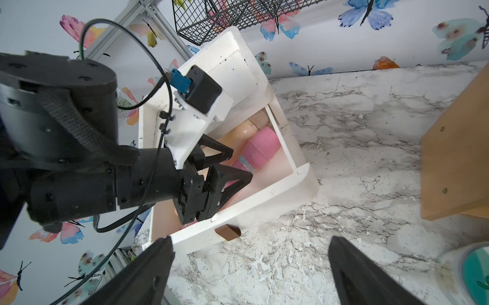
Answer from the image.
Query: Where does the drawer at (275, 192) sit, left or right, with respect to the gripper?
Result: Right
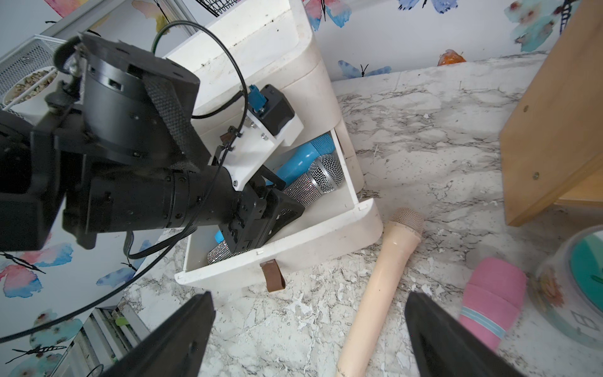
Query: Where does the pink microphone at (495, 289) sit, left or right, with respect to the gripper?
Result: Right
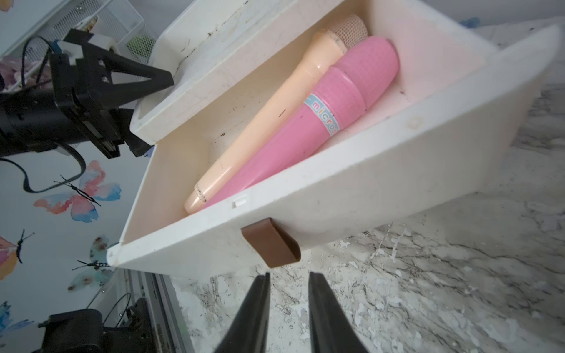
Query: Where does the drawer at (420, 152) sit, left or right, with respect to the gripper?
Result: Right
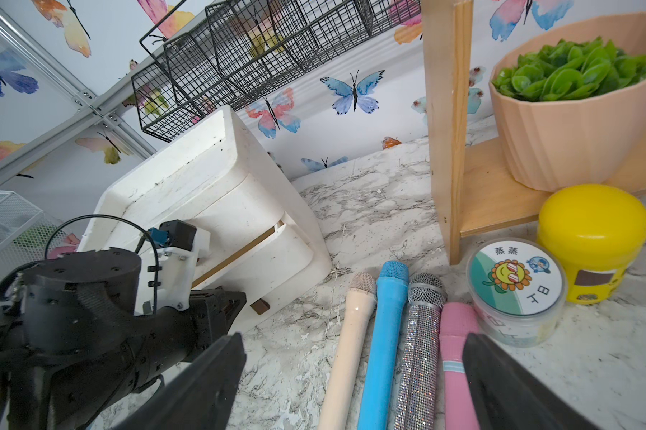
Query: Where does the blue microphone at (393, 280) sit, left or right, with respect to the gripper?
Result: Right
